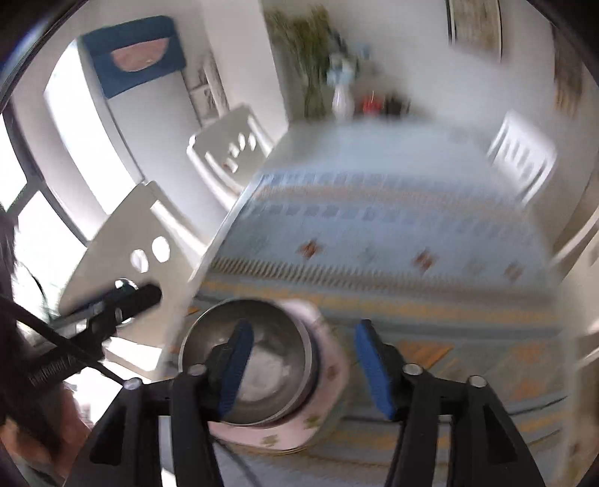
Operator: how far apart the plate at (331, 375) and the steel bowl at (270, 360)
I need it in centimetres. No need to be exact.
Robot: 7
Operator: Distance of the steel bowl at (270, 360) from camera < 33 centimeters? (Y/N)
Robot: Y.
Operator: which is deeper the plate at (331, 375) or the surface at (441, 216)
Robot: surface at (441, 216)
Operator: Does the surface at (311, 433) sit beyond the 8 centimeters mark from the camera? (Y/N)
Robot: Y.
Operator: Need depth of the surface at (334, 411) from the camera. I need it in centimetres. No need to be exact.
Robot: 20
Operator: Which of the surface at (438, 359) and the surface at (181, 222) is at the greater distance from the camera?
Robot: surface at (181, 222)
